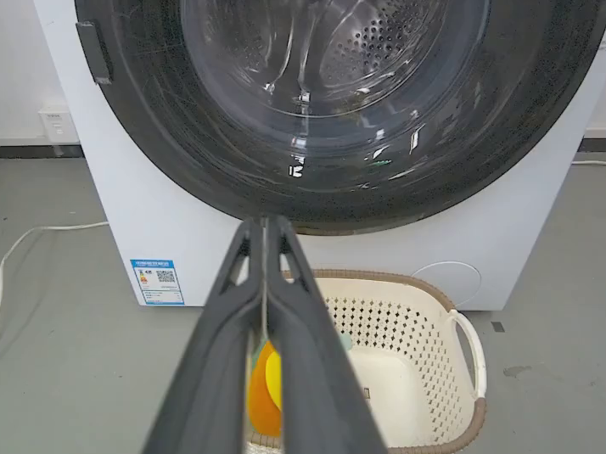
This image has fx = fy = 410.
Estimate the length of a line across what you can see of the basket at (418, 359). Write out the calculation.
Real size ≈ 23.7 cm
Opposite edges: (382, 273), (457, 451)
Size in the image = √((457 - 382)² + (451 - 273)²) = 193 px
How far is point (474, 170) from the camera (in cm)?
45.5
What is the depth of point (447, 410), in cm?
49.6
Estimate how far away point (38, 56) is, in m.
1.03
